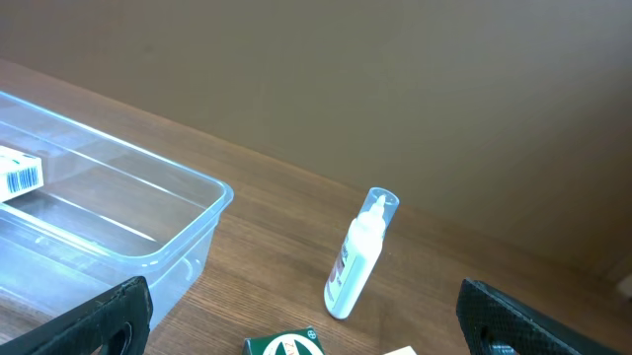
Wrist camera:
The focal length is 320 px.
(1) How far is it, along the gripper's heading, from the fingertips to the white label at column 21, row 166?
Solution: 21.8 centimetres ahead.
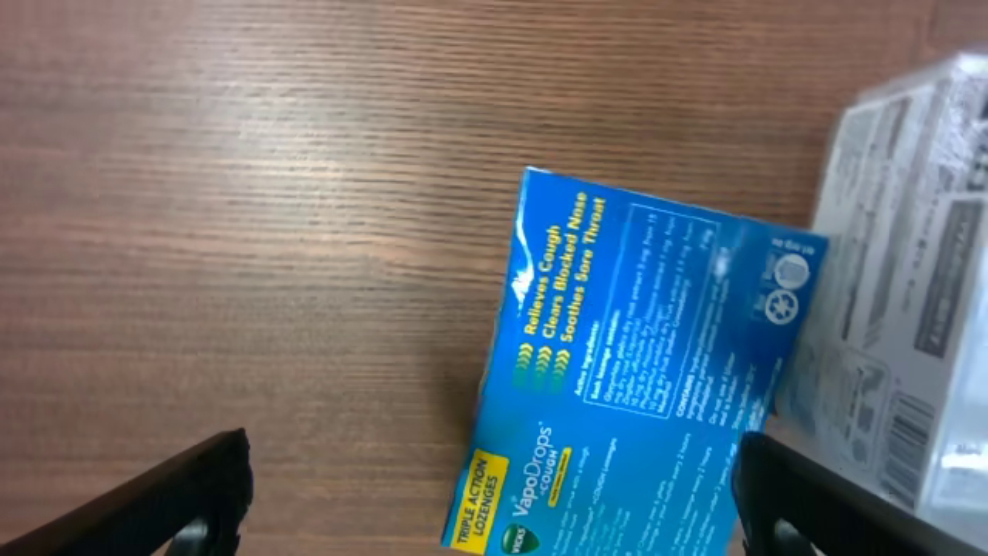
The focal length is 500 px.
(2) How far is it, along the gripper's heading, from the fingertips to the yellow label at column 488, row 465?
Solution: 3.0 centimetres ahead.
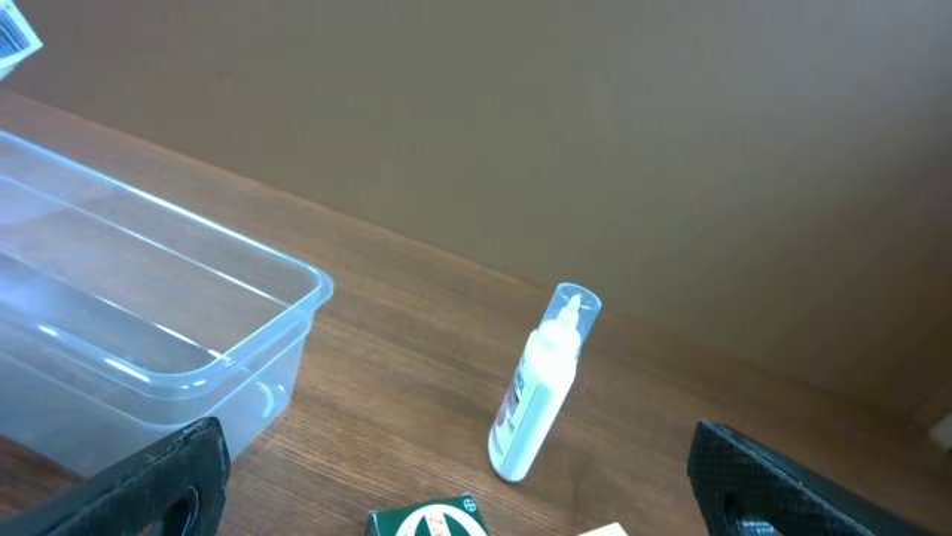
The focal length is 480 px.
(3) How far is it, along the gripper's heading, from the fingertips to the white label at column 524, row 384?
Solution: 17.9 centimetres ahead.
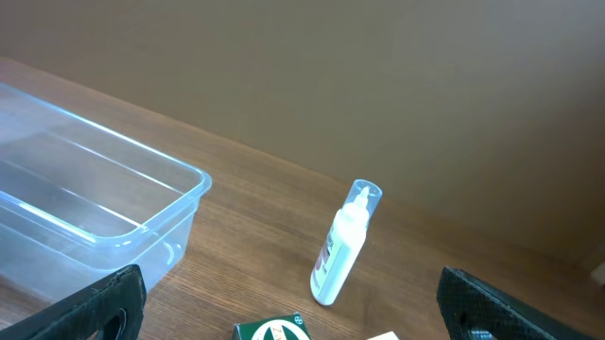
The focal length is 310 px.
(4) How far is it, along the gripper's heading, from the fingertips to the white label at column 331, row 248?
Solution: 18.0 centimetres ahead.
